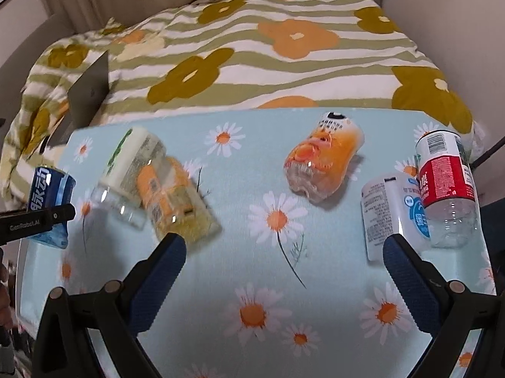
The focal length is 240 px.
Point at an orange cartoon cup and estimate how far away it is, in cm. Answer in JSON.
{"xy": [320, 158], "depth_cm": 21.4}
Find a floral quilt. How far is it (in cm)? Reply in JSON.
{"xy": [282, 43], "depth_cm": 72.2}
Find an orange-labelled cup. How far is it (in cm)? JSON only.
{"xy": [175, 203], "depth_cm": 19.8}
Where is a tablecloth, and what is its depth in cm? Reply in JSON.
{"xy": [282, 310], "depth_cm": 19.8}
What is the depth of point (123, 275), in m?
0.212
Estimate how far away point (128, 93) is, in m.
0.671
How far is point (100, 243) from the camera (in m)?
0.232
